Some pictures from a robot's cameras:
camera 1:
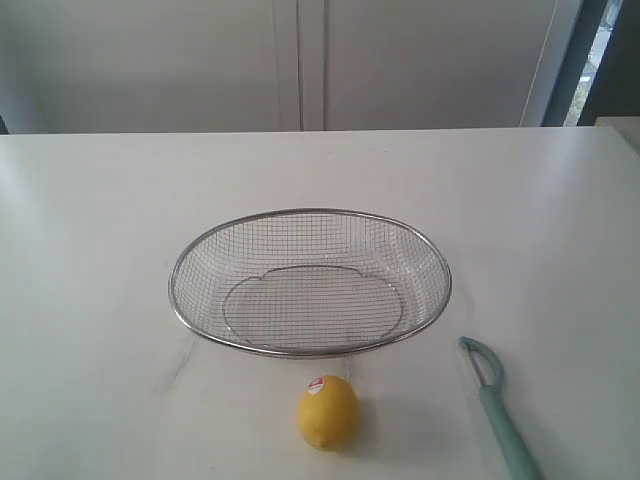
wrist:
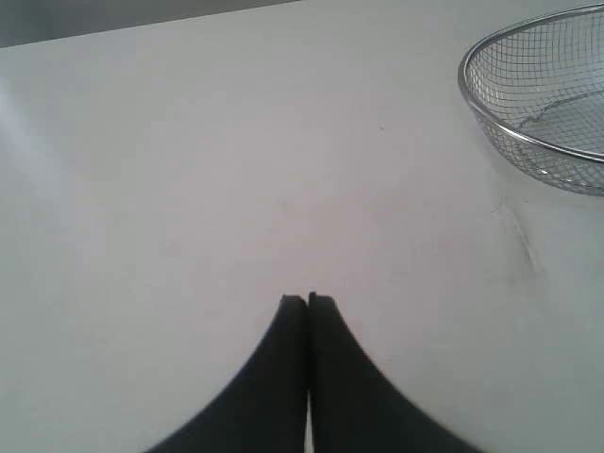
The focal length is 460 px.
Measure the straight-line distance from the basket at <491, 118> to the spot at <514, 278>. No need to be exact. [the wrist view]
approximately 4 in
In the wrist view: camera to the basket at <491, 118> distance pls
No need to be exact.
approximately 12 in
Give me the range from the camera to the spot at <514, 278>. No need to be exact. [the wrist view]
approximately 11 in
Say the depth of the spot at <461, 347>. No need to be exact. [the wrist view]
approximately 10 in
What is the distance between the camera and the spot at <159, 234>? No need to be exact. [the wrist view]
approximately 13 in
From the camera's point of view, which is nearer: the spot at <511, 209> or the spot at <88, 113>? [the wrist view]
the spot at <511, 209>
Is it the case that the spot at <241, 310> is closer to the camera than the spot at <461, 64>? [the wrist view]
yes
